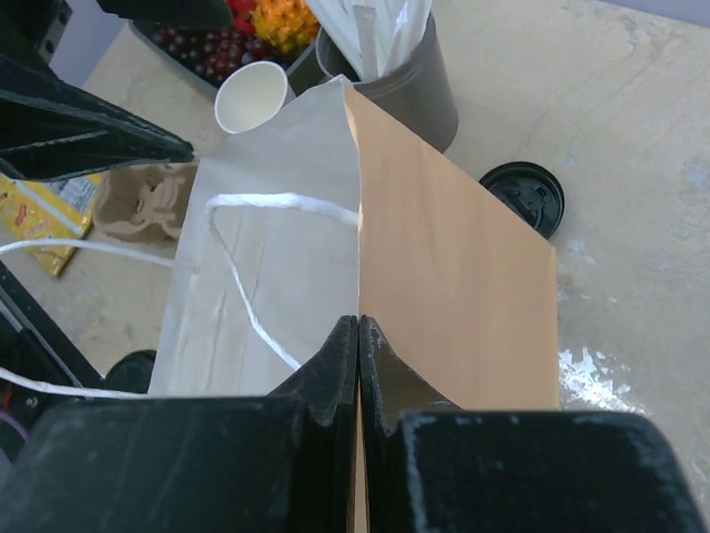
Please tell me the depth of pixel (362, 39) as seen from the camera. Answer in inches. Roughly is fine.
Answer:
12
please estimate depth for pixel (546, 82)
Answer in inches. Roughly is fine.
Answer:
19
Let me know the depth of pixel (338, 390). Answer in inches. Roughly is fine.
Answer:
3
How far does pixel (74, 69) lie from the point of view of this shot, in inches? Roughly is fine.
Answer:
29
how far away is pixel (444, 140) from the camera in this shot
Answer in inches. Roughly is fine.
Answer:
19
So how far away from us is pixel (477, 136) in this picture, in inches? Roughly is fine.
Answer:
19
